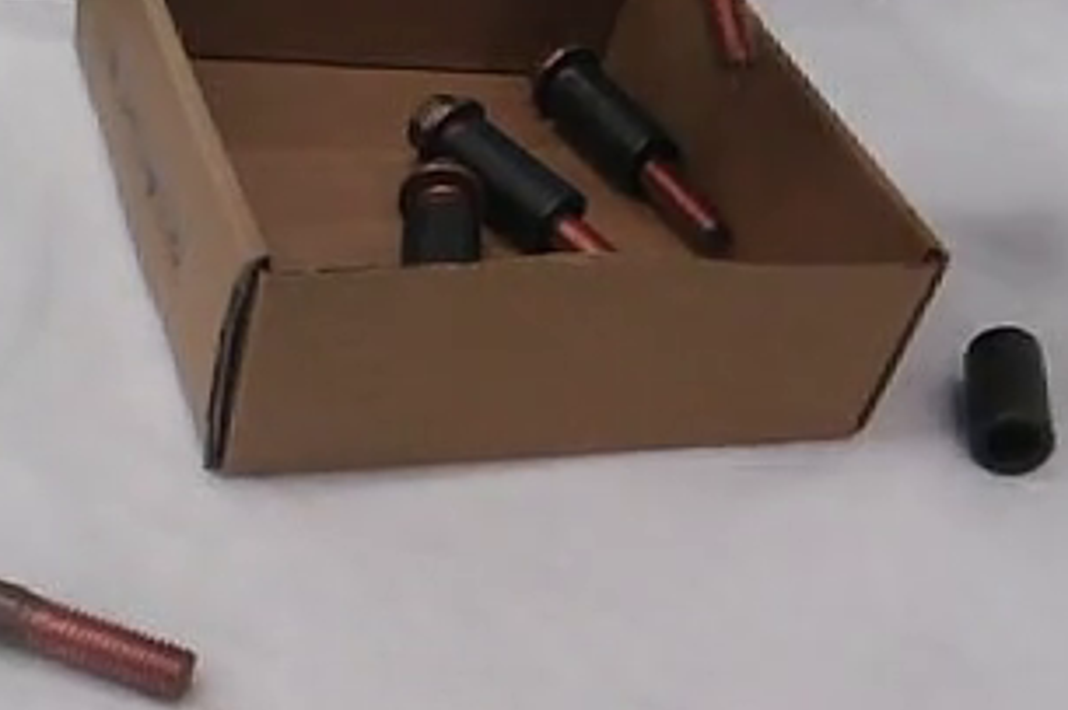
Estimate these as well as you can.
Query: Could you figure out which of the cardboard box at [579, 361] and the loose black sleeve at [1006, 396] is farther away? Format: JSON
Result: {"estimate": "loose black sleeve"}
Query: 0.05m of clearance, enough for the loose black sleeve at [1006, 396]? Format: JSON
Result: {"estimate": true}
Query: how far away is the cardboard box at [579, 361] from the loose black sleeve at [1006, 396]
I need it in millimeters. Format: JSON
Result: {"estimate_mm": 111}
